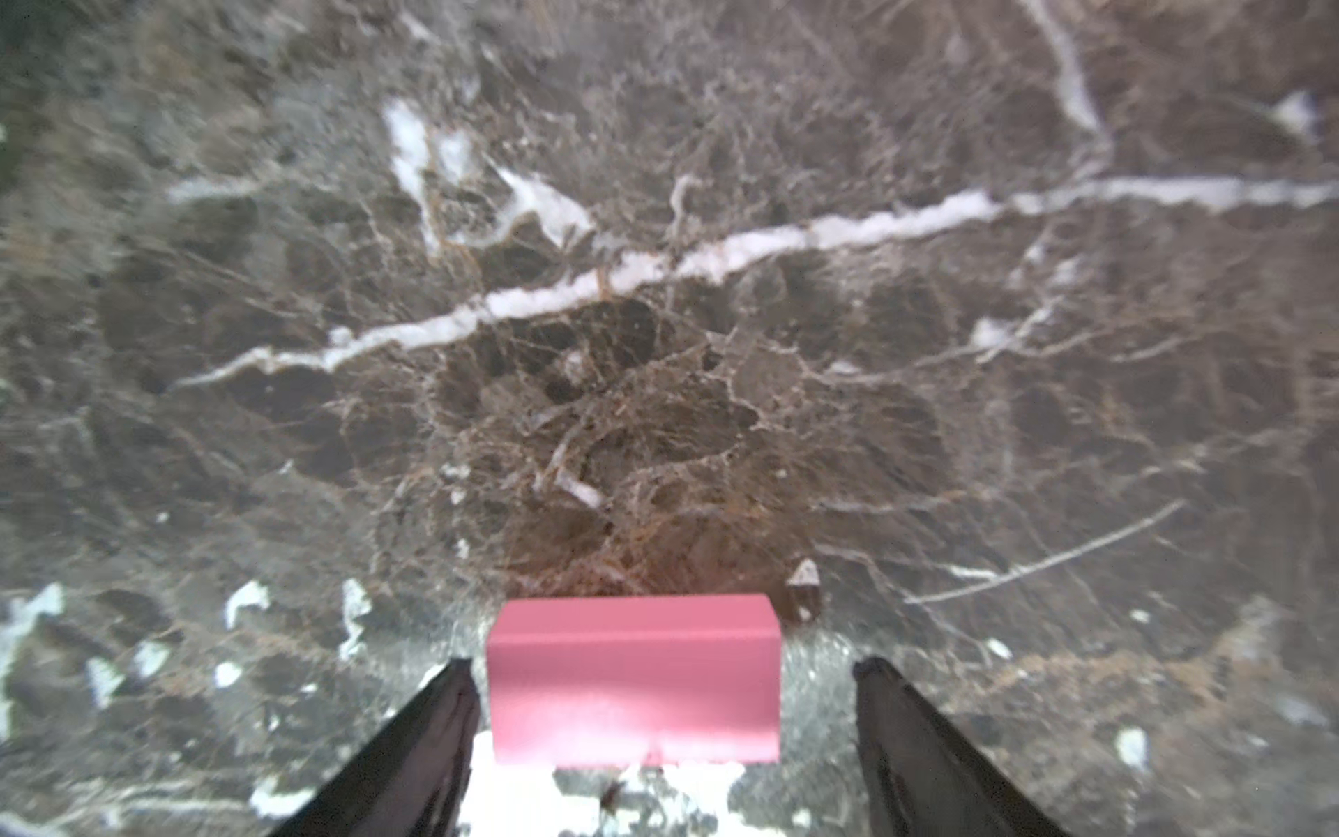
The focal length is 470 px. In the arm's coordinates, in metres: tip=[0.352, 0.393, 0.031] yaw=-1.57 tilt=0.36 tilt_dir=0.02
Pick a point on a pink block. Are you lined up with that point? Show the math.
Pink block: pixel (621, 681)
Where the gripper would land: (667, 685)
Gap right in the image: about -0.009 m
Gap up in the image: about 0.001 m
Image right, in the arm's axes = (cos(yaw), sin(yaw)) = (cos(-1.57), sin(-1.57)) = (0.001, -1.000)
Image up, in the arm's axes = (-sin(yaw), cos(yaw)) = (1.000, 0.001)
Move = gap right * image right + gap up * image up = -0.009 * (0.001, -1.000) + 0.001 * (1.000, 0.001) = (0.001, 0.009) m
Target = tip + move = (0.352, 0.393) + (0.001, 0.009) = (0.353, 0.402) m
Length of the move = sqrt(0.001^2 + 0.009^2) = 0.009 m
Lined up (within 0.02 m)? 0.009 < 0.02, so yes
